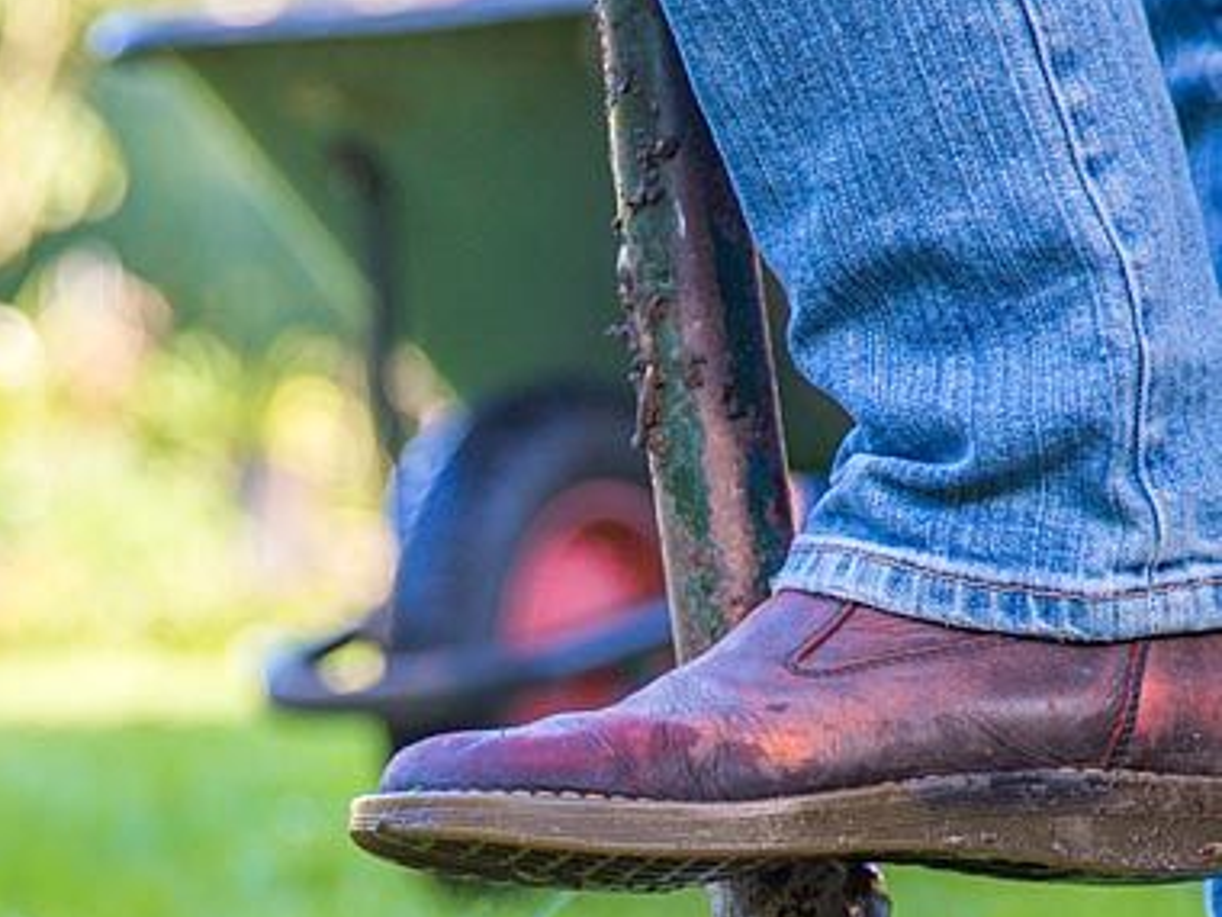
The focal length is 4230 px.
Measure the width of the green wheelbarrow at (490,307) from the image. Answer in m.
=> 0.602 m.
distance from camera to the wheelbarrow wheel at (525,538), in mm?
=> 3471 mm.
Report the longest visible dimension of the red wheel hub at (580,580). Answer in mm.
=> 214 mm.
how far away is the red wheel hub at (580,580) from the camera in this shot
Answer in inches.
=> 139.1 in.
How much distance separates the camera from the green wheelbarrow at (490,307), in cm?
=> 364.5 cm.
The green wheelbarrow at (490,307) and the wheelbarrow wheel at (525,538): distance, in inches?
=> 10.8 in.
